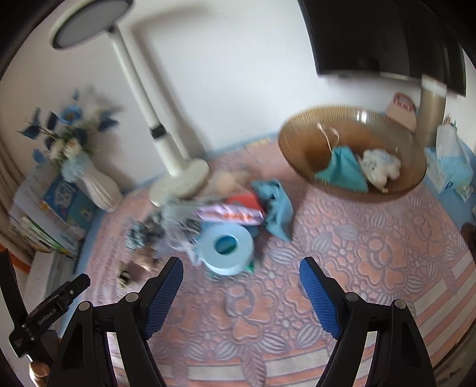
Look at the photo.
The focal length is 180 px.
Seen from the camera, in which direction would pushing the teal pouch located at (345,171) sideways never bring it nearer to the pale blue tape roll located at (228,249): right or left?
A. left B. right
Answer: B.
If x runs from the photo's left edge rightward, is the pale blue tape roll located at (228,249)'s x minus the teal pouch located at (345,171)'s x negative?
A. yes B. no
Answer: A.
